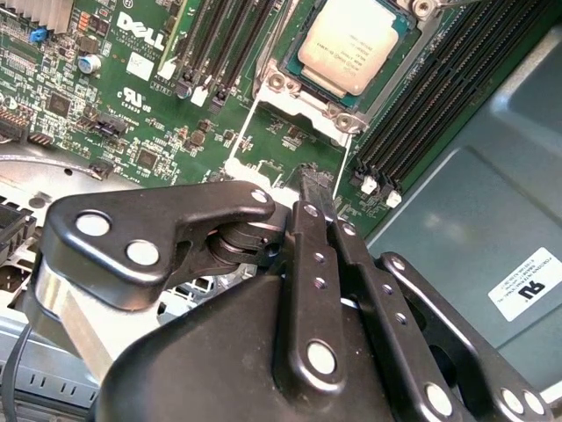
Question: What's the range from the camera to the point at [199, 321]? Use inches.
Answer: 2.6 in

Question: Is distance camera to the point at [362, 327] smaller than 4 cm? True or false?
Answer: false

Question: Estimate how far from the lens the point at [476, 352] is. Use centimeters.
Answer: 9.2 cm

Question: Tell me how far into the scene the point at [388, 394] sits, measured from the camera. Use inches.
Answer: 2.8 in

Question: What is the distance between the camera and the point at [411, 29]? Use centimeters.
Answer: 18.2 cm

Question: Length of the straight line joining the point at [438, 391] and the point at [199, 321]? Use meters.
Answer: 0.049 m

